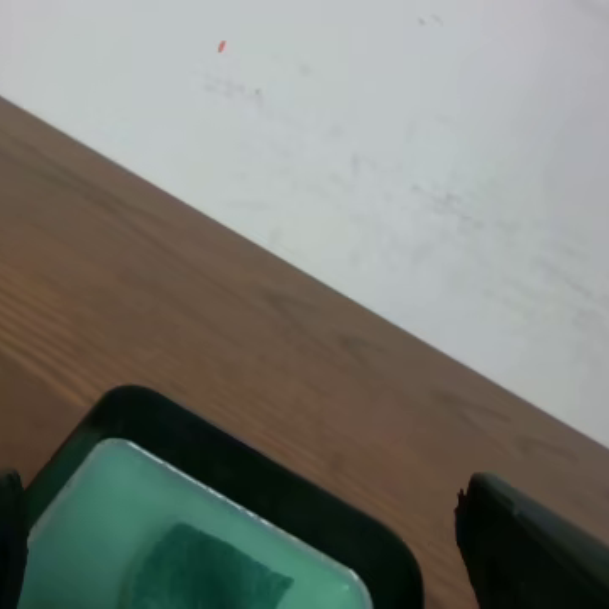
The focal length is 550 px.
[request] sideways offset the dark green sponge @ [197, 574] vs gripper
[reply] For the dark green sponge @ [197, 574]: 0.02 meters to the left.
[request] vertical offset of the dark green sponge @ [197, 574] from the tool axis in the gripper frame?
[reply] In gripper coordinates, the vertical correction needed to align with the dark green sponge @ [197, 574] is 0.16 meters down.
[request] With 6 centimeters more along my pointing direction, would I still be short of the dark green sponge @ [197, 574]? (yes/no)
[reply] yes
